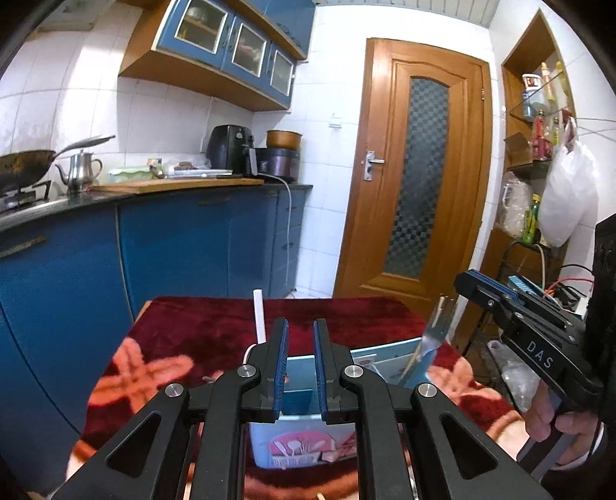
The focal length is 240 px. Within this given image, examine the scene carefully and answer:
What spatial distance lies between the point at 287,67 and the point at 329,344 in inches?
67.37

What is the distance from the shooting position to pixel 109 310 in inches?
18.37

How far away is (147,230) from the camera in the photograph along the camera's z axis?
0.548m

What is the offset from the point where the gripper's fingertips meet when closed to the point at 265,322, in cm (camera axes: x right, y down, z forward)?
(-6.4, 6.8, 27.0)

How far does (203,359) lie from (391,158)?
1.343m

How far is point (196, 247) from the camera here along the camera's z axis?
2.468 feet

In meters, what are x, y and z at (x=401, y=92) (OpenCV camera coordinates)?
(0.585, -1.014, 1.048)

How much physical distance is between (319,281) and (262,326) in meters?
1.533

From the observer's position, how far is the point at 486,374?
41.5cm

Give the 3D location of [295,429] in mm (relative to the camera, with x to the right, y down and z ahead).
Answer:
(-5, 117, 138)

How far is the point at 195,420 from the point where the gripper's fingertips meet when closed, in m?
0.082

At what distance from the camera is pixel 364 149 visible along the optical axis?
1.249m

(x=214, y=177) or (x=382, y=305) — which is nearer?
(x=382, y=305)

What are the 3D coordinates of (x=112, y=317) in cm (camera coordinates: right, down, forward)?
(-51.4, 14.8, 47.9)

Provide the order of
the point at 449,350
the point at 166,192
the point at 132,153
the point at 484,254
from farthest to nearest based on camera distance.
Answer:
the point at 484,254 > the point at 132,153 > the point at 166,192 > the point at 449,350

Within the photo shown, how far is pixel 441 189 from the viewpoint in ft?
3.894

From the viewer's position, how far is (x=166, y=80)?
2.446 ft

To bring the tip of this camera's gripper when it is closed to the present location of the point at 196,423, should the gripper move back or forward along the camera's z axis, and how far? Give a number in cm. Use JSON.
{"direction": "back", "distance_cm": 7.3}

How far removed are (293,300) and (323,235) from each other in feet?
3.765

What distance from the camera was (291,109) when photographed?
1396mm

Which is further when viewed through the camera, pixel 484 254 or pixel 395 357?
pixel 484 254

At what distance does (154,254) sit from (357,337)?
580 mm

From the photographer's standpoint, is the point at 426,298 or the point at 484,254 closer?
the point at 484,254

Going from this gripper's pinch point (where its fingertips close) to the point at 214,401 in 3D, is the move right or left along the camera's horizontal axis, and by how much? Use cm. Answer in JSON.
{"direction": "left", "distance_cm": 2.6}

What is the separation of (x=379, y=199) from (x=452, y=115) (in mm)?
739

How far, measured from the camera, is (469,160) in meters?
1.063

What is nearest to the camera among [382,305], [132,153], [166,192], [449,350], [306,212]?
[449,350]
